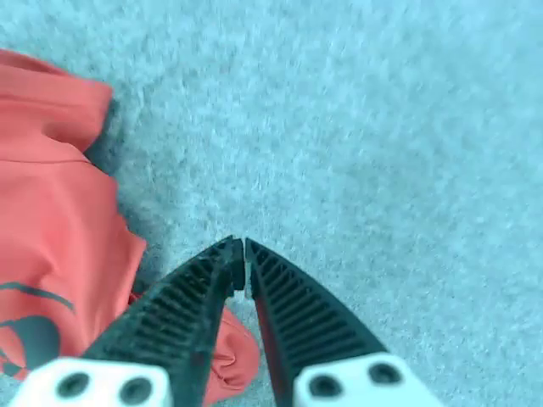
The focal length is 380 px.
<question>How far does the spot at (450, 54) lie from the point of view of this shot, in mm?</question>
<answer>About 339 millimetres.</answer>
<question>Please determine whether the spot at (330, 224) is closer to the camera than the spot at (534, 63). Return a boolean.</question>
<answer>true</answer>
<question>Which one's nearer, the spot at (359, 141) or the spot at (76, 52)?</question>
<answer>The spot at (76, 52), it seems.</answer>
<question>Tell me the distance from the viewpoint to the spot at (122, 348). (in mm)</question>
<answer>The spot at (122, 348) sits about 84 millimetres away.</answer>
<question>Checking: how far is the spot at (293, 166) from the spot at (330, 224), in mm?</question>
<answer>They're about 57 millimetres apart.</answer>
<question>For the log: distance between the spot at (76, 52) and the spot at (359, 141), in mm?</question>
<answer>They're about 217 millimetres apart.</answer>
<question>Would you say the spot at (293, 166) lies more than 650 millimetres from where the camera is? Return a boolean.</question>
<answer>false</answer>
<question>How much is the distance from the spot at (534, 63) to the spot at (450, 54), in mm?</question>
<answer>About 95 millimetres apart.</answer>
